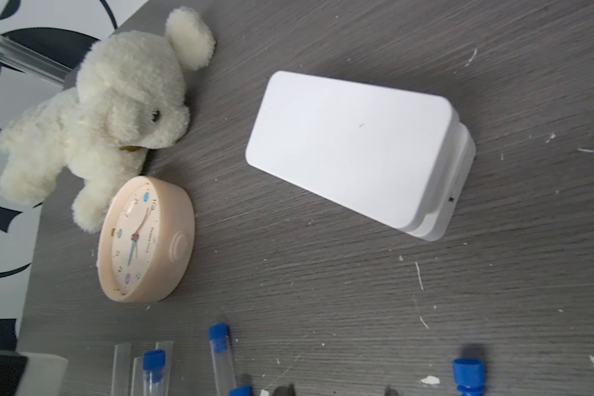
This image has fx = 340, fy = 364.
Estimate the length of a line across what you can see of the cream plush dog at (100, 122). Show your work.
Physical span ≈ 27.4 cm
Edge pixels: (27, 205), (197, 14)
Span in pixels = √((197 - 27)² + (205 - 14)²) = 256 px
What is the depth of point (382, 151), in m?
0.186
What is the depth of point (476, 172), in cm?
21.1
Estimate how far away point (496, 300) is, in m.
0.191
